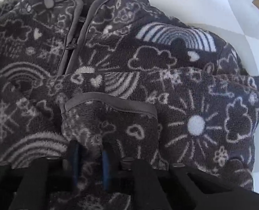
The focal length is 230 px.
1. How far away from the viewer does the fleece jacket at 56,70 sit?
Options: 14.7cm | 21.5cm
21.5cm
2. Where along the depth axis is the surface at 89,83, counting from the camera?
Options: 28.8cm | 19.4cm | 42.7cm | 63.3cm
19.4cm
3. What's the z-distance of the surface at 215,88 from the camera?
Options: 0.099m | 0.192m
0.192m
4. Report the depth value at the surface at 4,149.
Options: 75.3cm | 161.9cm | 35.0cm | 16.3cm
16.3cm
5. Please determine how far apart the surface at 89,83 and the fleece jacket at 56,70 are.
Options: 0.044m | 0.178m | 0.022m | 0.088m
0.044m
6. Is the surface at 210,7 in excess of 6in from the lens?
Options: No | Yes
Yes
